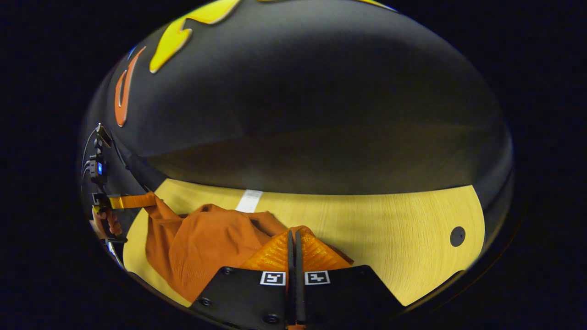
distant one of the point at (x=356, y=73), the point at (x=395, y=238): the point at (x=395, y=238)
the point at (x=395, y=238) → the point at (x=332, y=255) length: 6.5 inches
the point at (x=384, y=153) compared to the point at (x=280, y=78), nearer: the point at (x=280, y=78)
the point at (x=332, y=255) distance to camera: 3.5 inches
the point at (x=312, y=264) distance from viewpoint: 3.1 inches
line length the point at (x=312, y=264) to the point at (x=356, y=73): 6.4 inches
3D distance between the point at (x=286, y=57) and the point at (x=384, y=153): 6.2 inches
